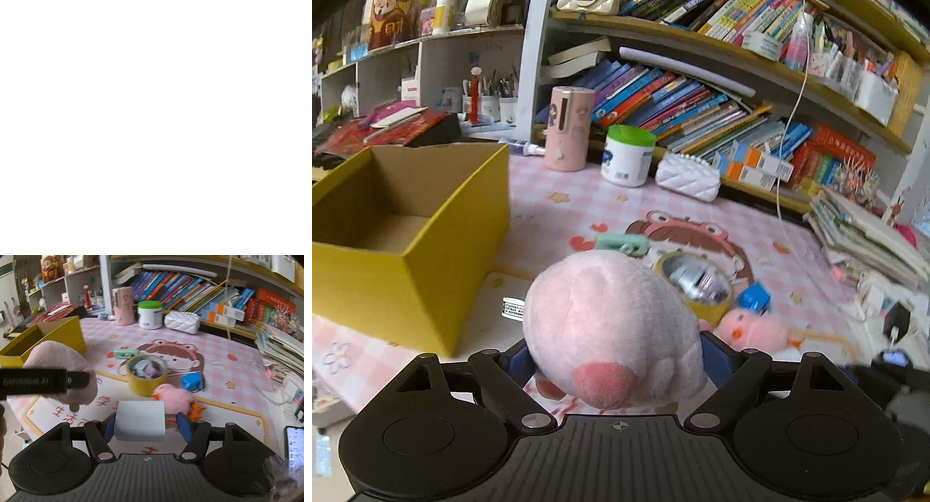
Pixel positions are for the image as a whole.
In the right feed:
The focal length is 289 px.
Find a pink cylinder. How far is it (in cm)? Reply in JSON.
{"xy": [569, 127], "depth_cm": 47.6}
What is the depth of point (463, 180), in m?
0.315
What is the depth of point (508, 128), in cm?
69.5
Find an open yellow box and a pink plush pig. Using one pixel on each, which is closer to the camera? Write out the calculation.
Open yellow box: pixel (428, 247), depth ≈ 16.2 cm
Pink plush pig: pixel (609, 323), depth ≈ 10.0 cm
Compare the depths: 10.0 < 16.2
Answer: pink plush pig
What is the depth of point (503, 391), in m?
0.070
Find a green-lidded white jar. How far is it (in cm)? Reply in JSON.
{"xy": [627, 156], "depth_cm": 48.5}
